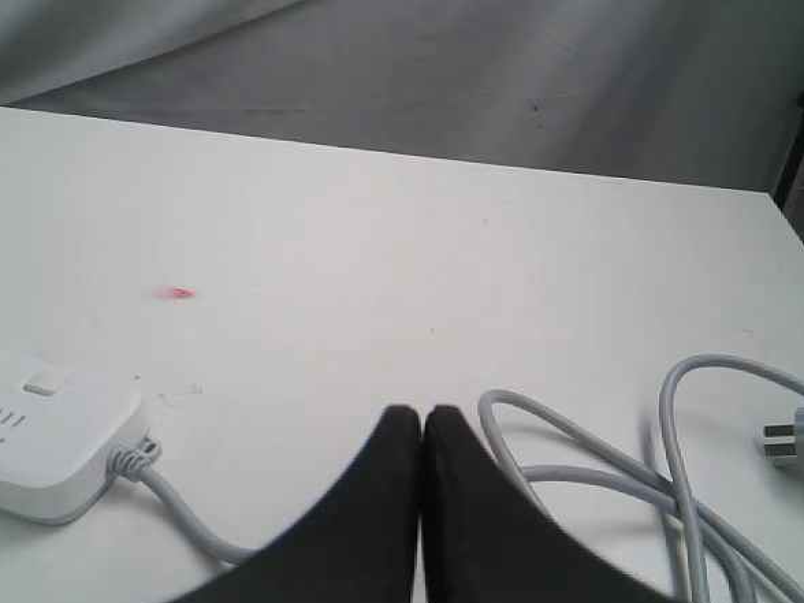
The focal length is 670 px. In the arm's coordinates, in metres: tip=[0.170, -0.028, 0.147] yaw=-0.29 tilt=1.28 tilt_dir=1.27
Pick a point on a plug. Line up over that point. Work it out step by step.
Plug: pixel (803, 440)
Where the gripper would land: below the image
Gap right in the image: about 0.215 m
Gap up in the image: about 0.162 m
Image right, in the arm's axes = (cos(yaw), sin(yaw)) = (cos(-0.29), sin(-0.29)) = (0.958, -0.286)
Image up, in the arm's axes = (-sin(yaw), cos(yaw)) = (0.286, 0.958)
Move = gap right * image right + gap up * image up = 0.215 * (0.958, -0.286) + 0.162 * (0.286, 0.958) = (0.252, 0.094) m
Goal = tip + move = (0.170, -0.028) + (0.252, 0.094) = (0.422, 0.066) m
Length of the move = sqrt(0.252^2 + 0.094^2) = 0.269 m
Lined up already (within 0.02 m)? 0.269 >= 0.02, so no
